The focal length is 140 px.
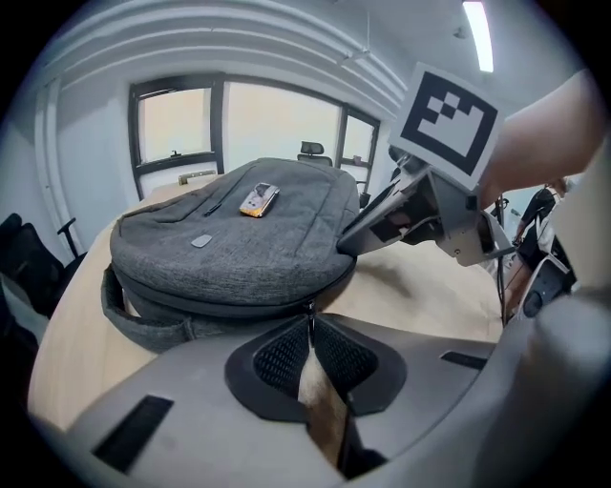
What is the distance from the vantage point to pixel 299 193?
0.25 meters

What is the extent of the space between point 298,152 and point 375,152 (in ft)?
5.05

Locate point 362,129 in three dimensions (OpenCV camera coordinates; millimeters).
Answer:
(876, -1844, 1853)

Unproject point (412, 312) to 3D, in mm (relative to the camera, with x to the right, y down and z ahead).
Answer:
(109, 70, 121)

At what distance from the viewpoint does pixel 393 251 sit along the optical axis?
21.2 cm

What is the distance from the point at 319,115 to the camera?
4.819 feet

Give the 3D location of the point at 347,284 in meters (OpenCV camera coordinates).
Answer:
(0.044, 0.044, 0.150)

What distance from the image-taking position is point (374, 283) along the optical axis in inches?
6.01

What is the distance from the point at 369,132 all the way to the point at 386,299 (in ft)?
9.30

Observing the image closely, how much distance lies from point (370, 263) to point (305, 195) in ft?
0.52

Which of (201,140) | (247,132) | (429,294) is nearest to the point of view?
(429,294)

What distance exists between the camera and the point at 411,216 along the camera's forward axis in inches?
3.89

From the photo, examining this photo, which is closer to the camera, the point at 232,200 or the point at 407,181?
the point at 407,181

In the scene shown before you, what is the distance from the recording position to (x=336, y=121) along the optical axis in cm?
161.2

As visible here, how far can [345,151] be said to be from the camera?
6.297ft

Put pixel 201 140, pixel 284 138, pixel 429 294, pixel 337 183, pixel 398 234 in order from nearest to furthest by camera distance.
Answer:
pixel 398 234
pixel 429 294
pixel 337 183
pixel 201 140
pixel 284 138

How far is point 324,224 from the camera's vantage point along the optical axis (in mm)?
204

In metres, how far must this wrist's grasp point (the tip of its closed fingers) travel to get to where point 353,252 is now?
0.08

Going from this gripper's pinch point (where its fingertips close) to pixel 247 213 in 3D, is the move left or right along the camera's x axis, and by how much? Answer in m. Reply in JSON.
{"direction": "left", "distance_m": 0.101}

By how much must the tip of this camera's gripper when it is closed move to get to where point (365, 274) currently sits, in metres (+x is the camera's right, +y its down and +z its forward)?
(0.061, -0.016, 0.054)

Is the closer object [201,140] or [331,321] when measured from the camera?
[331,321]

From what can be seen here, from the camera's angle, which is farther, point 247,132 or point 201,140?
point 247,132

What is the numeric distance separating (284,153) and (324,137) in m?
0.62

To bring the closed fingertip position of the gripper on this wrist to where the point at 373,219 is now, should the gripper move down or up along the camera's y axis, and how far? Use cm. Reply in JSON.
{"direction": "up", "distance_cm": 7.5}

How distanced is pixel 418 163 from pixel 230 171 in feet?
5.55

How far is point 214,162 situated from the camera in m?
1.19

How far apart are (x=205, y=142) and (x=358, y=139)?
6.950 feet
